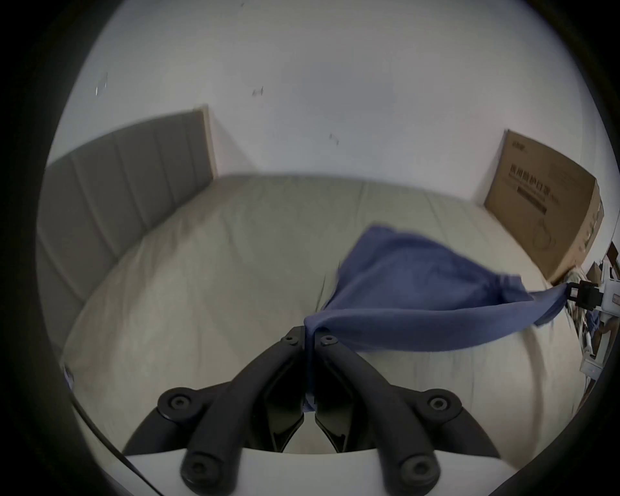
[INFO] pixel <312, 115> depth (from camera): 629 mm.
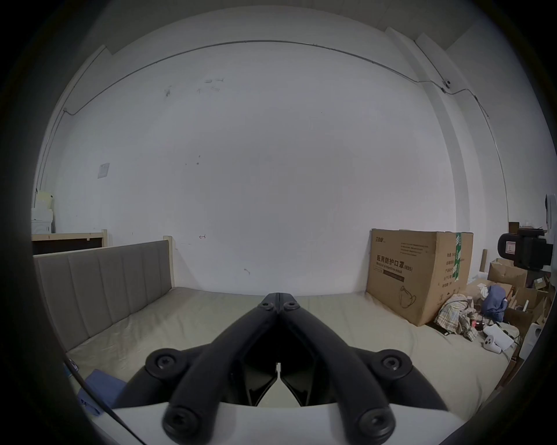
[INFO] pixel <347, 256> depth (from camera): 1137 mm.
